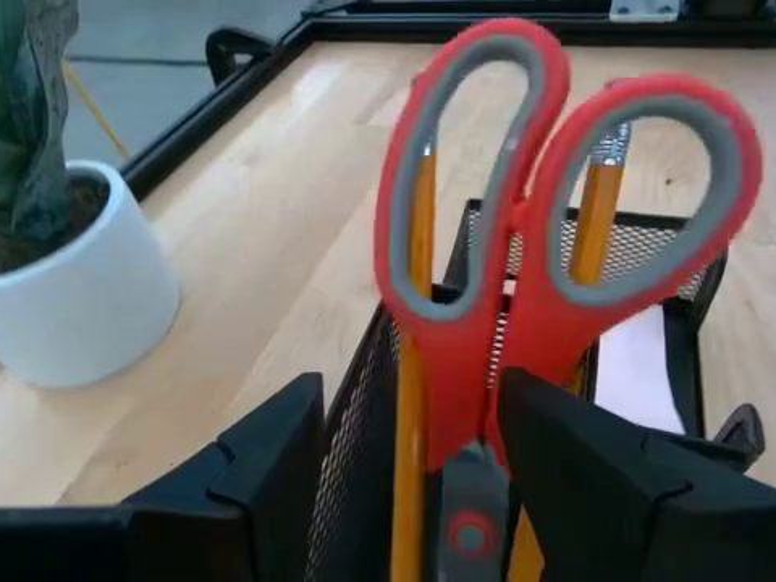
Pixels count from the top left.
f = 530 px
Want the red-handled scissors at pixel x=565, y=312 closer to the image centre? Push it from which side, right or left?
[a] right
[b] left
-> [a] right
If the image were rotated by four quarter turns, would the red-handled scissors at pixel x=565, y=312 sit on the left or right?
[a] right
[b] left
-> [a] right
